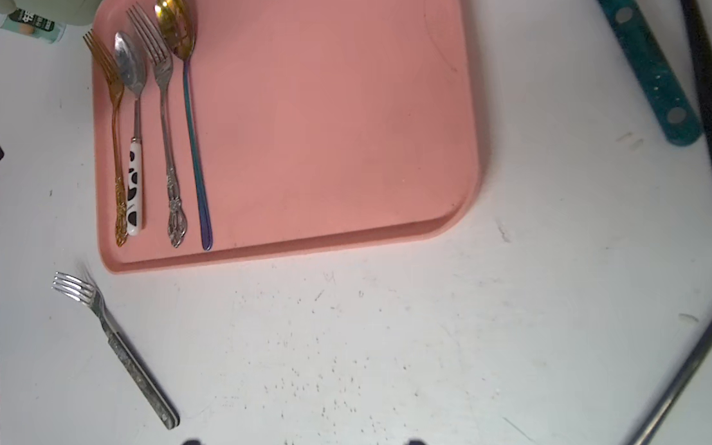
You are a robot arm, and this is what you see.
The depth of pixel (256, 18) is thirty-two centimetres.
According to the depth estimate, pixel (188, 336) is thirty-six centimetres from the camera.
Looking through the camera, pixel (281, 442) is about thirty-one centimetres away.
